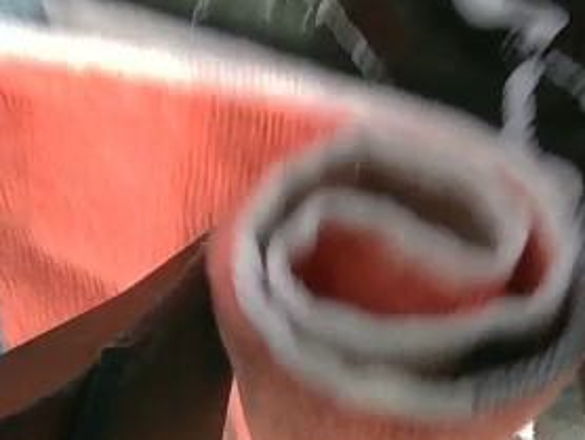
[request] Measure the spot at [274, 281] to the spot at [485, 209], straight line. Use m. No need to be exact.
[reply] 0.03 metres
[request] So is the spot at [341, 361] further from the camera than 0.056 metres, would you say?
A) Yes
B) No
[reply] A
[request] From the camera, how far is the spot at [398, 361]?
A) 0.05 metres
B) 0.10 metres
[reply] B
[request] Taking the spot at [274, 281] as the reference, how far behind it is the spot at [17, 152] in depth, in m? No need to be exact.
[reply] 0.06 metres
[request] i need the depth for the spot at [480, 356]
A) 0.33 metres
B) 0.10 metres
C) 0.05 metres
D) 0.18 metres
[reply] B
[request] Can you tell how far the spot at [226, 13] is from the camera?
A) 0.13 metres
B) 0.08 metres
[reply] A
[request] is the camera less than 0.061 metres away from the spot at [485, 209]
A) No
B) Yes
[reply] A
